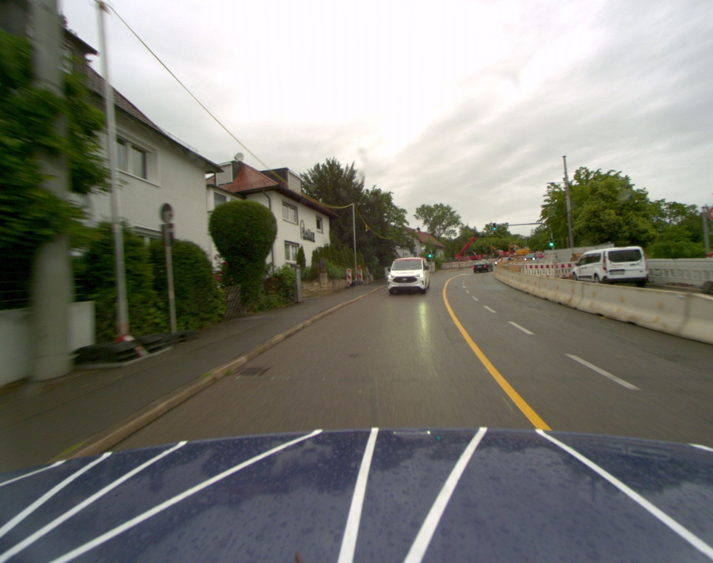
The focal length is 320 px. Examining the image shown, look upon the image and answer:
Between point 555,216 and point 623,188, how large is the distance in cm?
1460

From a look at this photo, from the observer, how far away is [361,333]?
26.6 feet

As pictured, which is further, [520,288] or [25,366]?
[520,288]

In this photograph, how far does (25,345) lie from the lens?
16.0ft

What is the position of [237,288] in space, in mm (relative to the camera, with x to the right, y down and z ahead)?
(-3780, 207, 10549)

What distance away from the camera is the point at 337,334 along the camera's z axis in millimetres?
7990

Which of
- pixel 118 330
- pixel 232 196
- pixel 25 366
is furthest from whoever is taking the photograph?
pixel 232 196

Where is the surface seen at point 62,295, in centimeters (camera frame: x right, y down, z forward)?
(-422, 19, 491)

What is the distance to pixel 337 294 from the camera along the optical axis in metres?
18.2

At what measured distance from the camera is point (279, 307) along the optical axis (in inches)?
488

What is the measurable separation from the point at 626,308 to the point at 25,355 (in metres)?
11.2

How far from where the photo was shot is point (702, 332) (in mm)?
5342

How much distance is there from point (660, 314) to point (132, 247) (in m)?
11.0

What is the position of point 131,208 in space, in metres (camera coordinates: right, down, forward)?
(-6.82, -2.24, 10.15)

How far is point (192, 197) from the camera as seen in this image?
12843 millimetres

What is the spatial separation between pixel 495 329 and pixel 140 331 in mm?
7935

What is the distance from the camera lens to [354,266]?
24.6 metres

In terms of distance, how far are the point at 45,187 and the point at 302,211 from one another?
19.0 m

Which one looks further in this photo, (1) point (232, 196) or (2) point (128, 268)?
(1) point (232, 196)

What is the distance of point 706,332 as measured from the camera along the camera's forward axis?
5.27 metres

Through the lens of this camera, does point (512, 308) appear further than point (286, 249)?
No

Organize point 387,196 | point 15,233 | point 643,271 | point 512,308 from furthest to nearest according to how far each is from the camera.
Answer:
point 387,196 → point 643,271 → point 512,308 → point 15,233

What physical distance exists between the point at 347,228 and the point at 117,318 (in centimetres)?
2349
